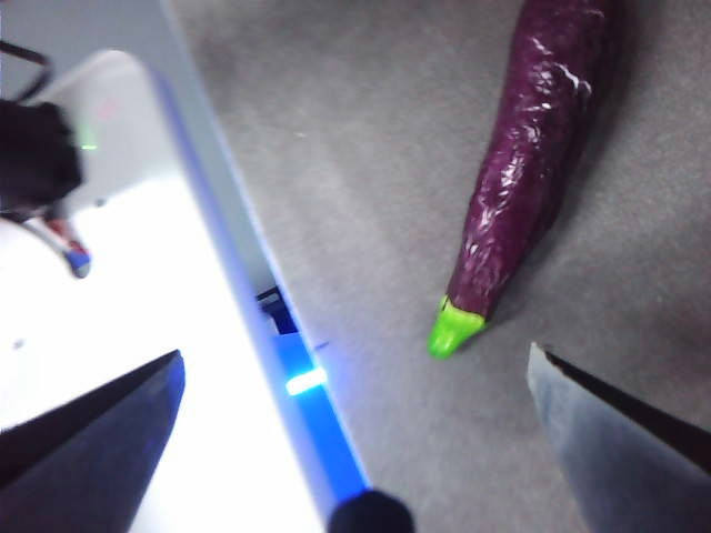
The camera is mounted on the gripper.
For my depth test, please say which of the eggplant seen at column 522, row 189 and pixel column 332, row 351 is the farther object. Pixel column 332, row 351
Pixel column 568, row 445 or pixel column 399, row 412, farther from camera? Pixel column 399, row 412
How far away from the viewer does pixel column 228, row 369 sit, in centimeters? 26.9 cm
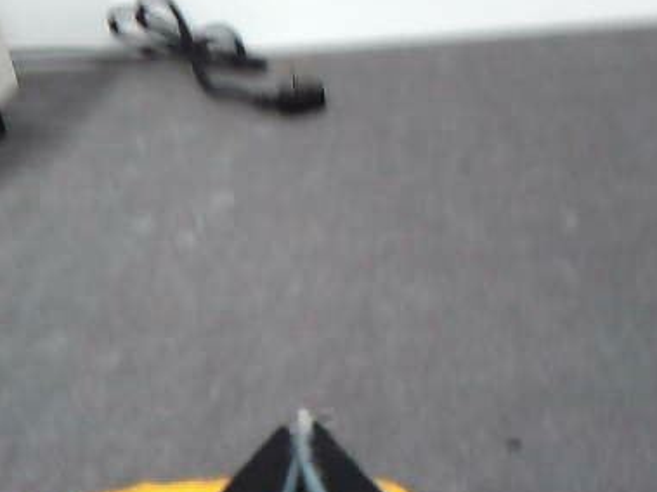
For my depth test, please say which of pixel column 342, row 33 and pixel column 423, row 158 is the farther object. Pixel column 342, row 33
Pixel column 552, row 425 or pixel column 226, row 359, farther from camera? Pixel column 226, row 359
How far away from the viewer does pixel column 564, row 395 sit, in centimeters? 30.7 cm
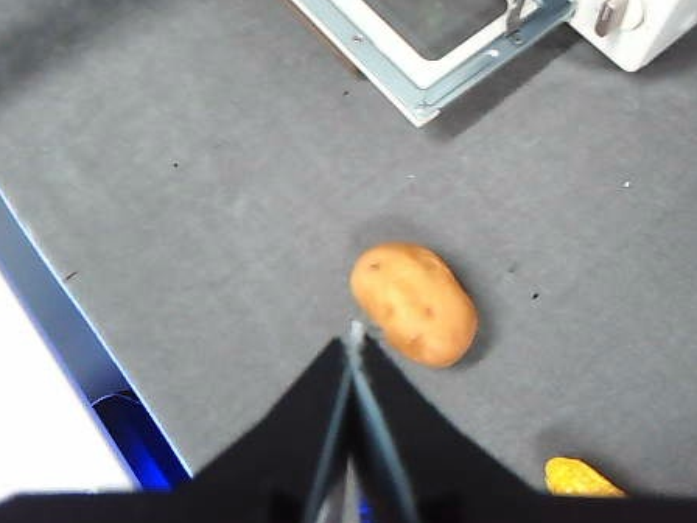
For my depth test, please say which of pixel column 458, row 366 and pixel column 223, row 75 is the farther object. Pixel column 223, row 75
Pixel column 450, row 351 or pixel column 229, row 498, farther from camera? Pixel column 450, row 351
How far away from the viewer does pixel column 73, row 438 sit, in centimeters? 46.3 cm
